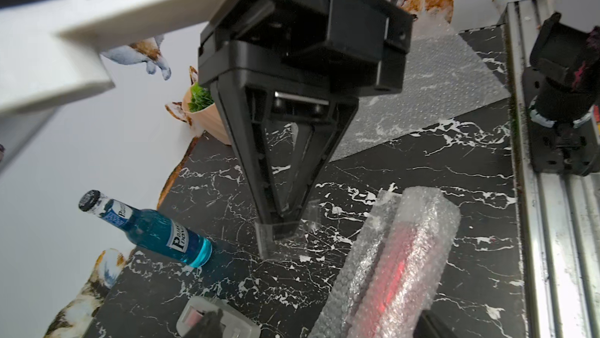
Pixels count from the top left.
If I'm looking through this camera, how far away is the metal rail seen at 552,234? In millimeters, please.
314 millimeters
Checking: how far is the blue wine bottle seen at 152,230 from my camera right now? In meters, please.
0.376 meters
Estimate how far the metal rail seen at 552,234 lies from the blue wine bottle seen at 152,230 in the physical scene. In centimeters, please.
54.3 centimeters
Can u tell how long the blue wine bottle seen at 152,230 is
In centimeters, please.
21.1 centimeters
